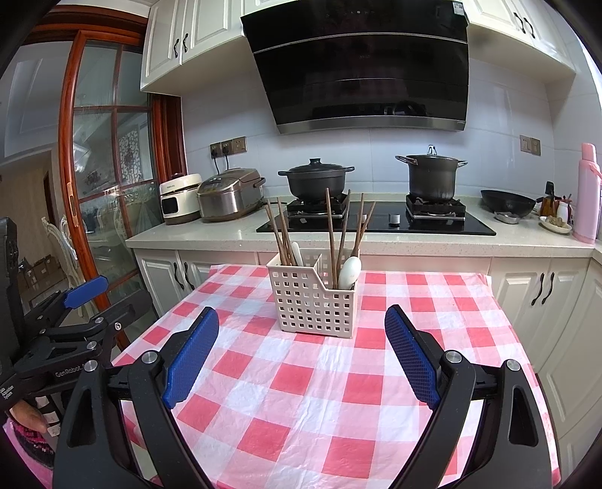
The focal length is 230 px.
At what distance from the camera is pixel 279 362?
359 millimetres

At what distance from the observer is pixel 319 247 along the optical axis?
24.97 inches

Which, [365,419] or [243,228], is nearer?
[365,419]

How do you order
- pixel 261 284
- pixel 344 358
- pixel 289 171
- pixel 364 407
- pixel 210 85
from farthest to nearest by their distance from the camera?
pixel 210 85 → pixel 289 171 → pixel 261 284 → pixel 344 358 → pixel 364 407

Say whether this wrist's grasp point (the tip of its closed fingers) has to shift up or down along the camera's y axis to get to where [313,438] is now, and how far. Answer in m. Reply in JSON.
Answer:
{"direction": "down", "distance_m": 0.203}

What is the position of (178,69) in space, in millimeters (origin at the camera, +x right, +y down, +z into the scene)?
(-620, -899, 775)

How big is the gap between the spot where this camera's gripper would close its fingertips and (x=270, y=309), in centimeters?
40.1

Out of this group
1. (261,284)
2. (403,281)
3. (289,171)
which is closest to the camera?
(403,281)

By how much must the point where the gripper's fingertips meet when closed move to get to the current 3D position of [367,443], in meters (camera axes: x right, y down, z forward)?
(0.079, 0.204, 0.073)

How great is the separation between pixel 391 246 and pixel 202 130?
4.290 feet

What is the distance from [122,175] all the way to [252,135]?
823 mm

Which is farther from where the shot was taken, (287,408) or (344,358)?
(344,358)

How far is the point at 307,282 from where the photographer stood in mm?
371

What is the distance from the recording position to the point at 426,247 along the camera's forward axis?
0.546 metres

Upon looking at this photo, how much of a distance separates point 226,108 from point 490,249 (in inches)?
56.18

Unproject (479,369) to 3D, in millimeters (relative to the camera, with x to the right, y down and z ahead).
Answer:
(72, 49, 64)

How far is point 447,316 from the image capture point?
1.305 ft

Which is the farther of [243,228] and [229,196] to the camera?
[229,196]

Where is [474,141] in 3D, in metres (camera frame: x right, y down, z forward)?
(0.862, -0.539, 0.832)

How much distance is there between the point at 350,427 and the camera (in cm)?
23.0

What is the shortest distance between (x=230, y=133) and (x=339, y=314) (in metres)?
1.227

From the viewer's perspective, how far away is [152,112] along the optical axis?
1086mm

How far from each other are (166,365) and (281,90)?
3.504 ft

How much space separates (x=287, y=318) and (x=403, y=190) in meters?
0.928

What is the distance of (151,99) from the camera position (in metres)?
1.042

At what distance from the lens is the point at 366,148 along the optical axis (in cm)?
103.0

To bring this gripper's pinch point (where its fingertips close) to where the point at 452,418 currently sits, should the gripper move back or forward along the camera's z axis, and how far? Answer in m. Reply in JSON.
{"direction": "back", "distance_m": 0.085}
